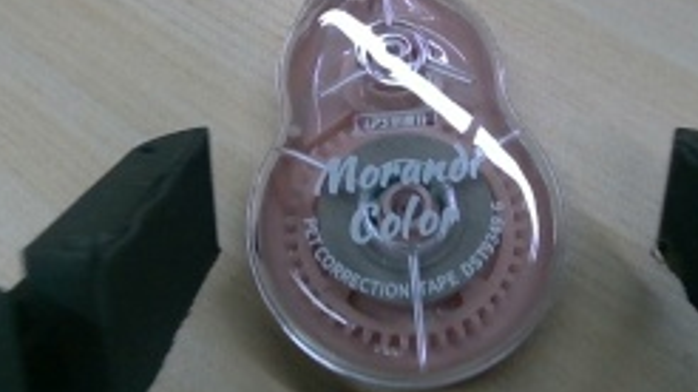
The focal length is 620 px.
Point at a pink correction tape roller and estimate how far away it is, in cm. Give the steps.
Position in the image: (404, 205)
Endpoints: (283, 121), (552, 180)
Span in the image = sqrt((552 - 283)**2 + (180 - 121)**2) = 275 px
Actual span ~ 4.9 cm
Depth = focal length * actual span / span in the image = 620 * 4.9 / 275 = 11.0 cm
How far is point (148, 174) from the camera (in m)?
0.076
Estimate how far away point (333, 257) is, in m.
0.099
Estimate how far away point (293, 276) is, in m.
0.100
